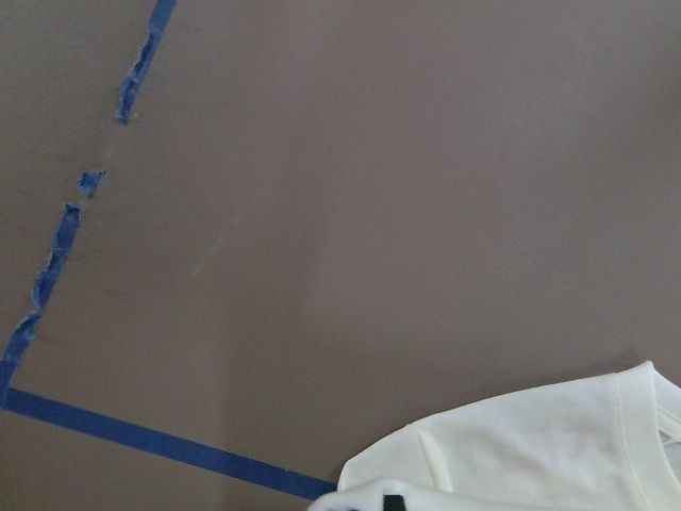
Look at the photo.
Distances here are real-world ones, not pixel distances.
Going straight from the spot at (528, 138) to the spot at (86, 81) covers 244 millimeters.
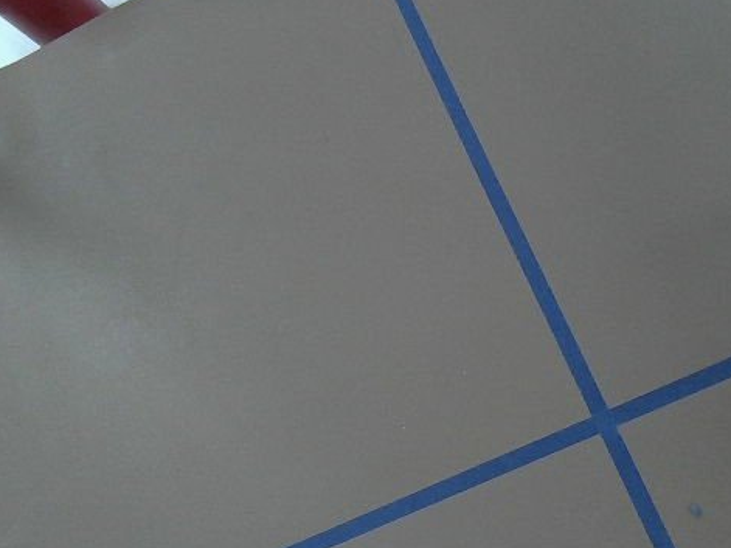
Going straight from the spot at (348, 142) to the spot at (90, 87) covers 196 millimeters.
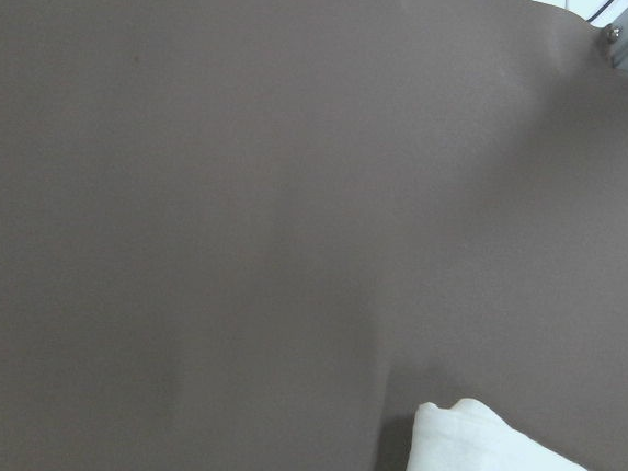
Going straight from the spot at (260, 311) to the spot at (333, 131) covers 95 millimeters.
